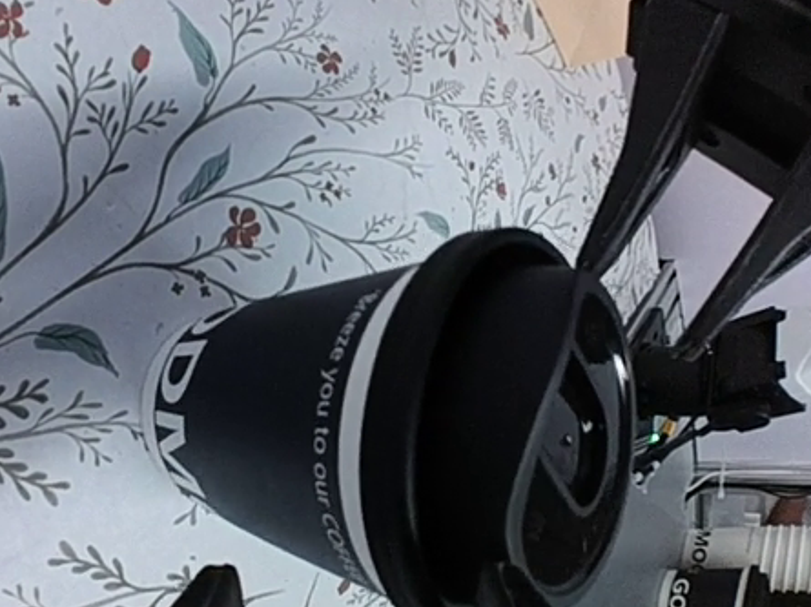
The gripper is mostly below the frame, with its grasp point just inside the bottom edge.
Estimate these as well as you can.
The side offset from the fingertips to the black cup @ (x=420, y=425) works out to 1.0cm to the right.
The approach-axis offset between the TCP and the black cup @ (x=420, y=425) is 2.0cm.
